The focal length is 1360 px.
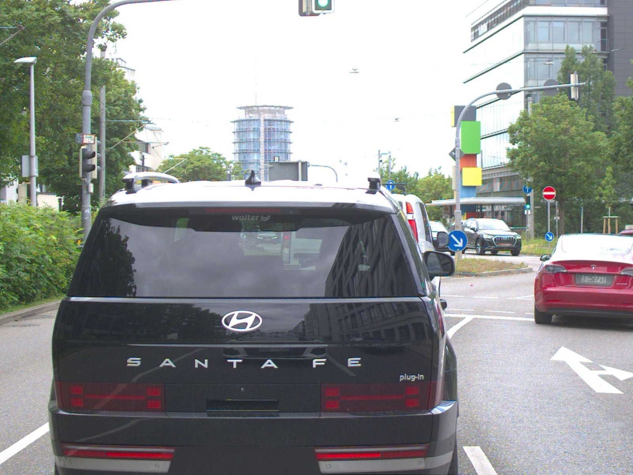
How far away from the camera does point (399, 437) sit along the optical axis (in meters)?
5.47

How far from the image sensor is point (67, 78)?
56.3 m

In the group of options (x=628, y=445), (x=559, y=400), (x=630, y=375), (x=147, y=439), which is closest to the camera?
(x=147, y=439)

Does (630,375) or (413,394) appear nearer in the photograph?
(413,394)

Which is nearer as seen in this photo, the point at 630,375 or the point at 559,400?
the point at 559,400

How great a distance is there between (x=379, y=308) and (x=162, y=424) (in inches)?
39.5

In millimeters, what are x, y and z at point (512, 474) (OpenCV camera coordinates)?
(1177, 1413, 8127)

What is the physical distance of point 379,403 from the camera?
17.8 ft

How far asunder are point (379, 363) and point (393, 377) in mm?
77

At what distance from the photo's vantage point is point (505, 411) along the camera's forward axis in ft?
35.8

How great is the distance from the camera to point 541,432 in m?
9.84

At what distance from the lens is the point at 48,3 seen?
4999 centimetres

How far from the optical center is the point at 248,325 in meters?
5.36

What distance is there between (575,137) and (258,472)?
2994 inches

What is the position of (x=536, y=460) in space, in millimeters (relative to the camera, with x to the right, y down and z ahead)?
(1405, 1417, 8644)

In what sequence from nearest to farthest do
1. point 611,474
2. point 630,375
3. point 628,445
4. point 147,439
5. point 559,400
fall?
1. point 147,439
2. point 611,474
3. point 628,445
4. point 559,400
5. point 630,375

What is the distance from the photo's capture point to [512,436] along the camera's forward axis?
9.65 metres

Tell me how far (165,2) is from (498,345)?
13.0 metres

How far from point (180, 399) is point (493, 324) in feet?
50.4

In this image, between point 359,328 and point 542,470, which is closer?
point 359,328

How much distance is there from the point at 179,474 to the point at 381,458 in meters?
0.81

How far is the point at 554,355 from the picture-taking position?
52.1ft

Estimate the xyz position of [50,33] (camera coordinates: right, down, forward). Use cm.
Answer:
(-901, -684, 4594)
